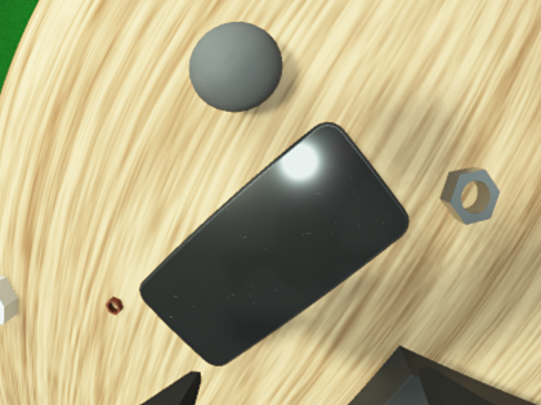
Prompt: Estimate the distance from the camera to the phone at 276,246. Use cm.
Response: 15.8 centimetres

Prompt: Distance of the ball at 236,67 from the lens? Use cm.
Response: 11.6 centimetres

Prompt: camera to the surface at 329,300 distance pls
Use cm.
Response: 17.0 centimetres

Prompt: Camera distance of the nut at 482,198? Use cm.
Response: 14.5 centimetres

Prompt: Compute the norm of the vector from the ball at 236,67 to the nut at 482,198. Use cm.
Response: 13.3 centimetres

